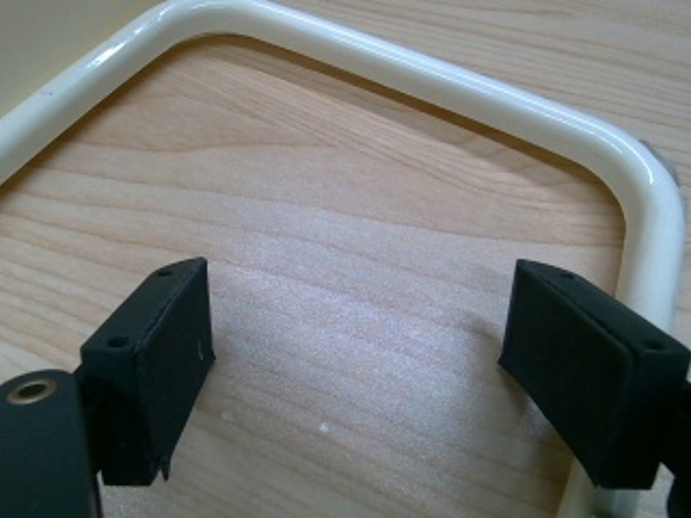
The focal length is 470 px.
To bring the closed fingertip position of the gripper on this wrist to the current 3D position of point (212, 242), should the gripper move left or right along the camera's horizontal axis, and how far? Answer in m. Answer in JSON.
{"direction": "left", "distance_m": 0.037}

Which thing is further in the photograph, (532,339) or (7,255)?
(7,255)

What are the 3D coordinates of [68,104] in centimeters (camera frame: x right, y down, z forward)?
(-8.0, -4.5, 13.0)

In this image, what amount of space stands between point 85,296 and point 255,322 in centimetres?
4.2

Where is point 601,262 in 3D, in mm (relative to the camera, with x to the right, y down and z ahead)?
(64, 1, 122)

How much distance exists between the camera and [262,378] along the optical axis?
0.103 m

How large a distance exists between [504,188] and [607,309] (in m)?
0.065

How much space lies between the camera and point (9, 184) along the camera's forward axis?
0.411 feet

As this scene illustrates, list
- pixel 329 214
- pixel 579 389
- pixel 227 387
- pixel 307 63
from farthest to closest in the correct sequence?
pixel 307 63 > pixel 329 214 > pixel 227 387 > pixel 579 389

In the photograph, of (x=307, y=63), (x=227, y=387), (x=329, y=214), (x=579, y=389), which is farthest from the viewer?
(x=307, y=63)

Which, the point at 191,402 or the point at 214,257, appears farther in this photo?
the point at 214,257

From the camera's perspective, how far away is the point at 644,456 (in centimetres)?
6.8

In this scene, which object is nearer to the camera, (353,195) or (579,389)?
(579,389)

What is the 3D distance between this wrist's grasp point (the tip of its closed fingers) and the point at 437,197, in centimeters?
3.7

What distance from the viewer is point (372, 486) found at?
93 mm

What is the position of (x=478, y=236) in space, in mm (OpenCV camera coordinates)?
(34, -6, 124)

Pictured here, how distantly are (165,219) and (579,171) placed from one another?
0.380ft

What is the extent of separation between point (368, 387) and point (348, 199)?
0.051 m

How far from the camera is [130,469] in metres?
0.065

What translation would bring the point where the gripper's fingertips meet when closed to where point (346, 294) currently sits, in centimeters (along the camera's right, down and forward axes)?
(-0.2, 0.2, 0.1)

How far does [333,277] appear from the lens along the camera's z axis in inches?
4.56

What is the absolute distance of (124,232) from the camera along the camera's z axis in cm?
11.9

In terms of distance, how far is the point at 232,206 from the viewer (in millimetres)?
125

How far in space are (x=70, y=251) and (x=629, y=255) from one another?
0.137 meters

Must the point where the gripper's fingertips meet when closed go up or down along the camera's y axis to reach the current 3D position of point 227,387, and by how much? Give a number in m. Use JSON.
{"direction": "down", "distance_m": 0.022}

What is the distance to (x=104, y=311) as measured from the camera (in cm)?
10.8

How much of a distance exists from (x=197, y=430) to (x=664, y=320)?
3.83 inches
